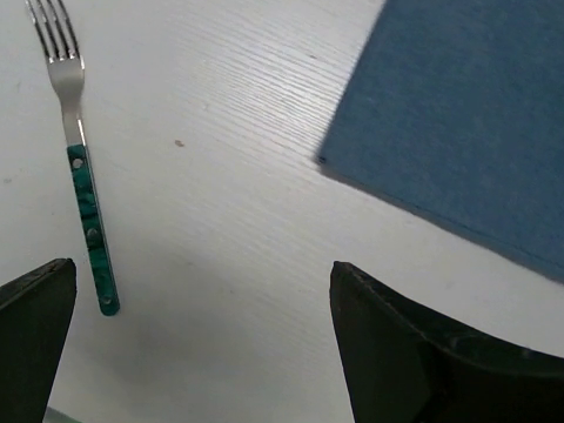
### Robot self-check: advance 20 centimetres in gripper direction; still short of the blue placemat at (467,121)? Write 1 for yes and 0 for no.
0

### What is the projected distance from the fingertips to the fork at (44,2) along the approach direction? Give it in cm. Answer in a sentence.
The forward offset of the fork at (44,2) from the gripper's fingertips along the gripper's pointing direction is 22.1 centimetres.

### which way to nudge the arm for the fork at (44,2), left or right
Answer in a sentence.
From the hand's current position, the fork at (44,2) is to the left.

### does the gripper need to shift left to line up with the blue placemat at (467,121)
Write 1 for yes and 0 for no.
0

